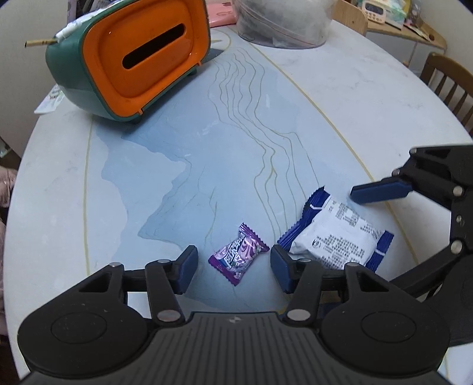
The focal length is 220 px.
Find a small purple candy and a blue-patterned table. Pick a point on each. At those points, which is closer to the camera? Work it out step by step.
Small purple candy: at (238, 254), depth ≈ 16.3 cm
Blue-patterned table: at (339, 88), depth ≈ 26.1 cm
Comparison: 16.3 < 26.1
Closer: small purple candy
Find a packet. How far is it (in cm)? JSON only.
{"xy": [337, 233], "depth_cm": 15.6}
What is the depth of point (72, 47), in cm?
12.8
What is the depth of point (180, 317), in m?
0.06
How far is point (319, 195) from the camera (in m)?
0.18
